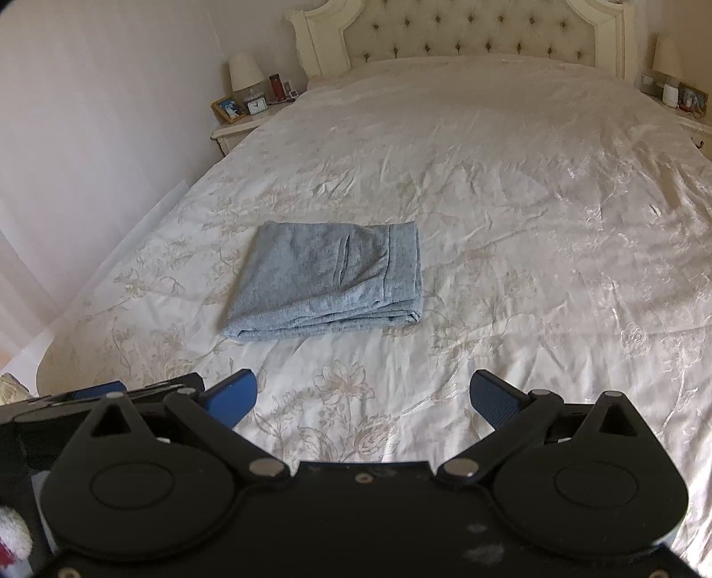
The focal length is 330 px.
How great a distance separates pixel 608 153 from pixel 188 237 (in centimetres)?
105.2

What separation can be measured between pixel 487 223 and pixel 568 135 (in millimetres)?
440

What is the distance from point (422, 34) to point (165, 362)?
160.6 centimetres

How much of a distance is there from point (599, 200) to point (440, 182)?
32.7 cm

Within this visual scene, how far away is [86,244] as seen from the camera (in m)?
1.208

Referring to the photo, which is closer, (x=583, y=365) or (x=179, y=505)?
(x=179, y=505)

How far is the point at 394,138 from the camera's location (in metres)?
0.803

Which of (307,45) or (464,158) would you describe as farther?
(307,45)

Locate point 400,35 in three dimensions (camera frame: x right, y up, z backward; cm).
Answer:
(17.6, 125.5, -119.0)

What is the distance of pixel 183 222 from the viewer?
79.0 centimetres

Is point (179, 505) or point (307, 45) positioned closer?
point (179, 505)

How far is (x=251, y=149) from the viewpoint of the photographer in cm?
103.6

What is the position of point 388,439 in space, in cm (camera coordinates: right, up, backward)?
(2.7, -15.3, -34.0)

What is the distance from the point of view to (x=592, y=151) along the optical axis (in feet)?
1.918

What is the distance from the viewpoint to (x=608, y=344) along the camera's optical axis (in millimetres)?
337

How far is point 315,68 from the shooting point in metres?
1.513

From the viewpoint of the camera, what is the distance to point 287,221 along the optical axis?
674 millimetres

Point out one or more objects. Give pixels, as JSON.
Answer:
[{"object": "far-side table", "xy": [685, 116]}]
